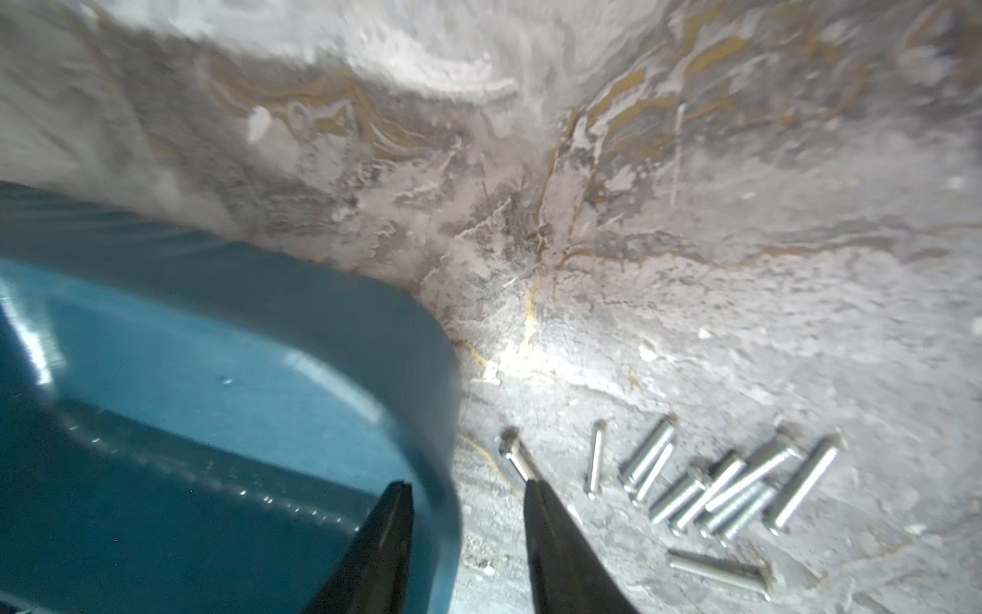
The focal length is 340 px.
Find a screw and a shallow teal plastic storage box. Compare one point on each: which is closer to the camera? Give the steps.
Screw: pixel (823, 455), depth ≈ 12.9 cm
Shallow teal plastic storage box: pixel (179, 436), depth ≈ 18.5 cm
Comparison: 12.9 < 18.5
Closer: screw
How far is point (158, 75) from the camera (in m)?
0.117
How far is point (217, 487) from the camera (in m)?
0.187
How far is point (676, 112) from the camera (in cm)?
9.7
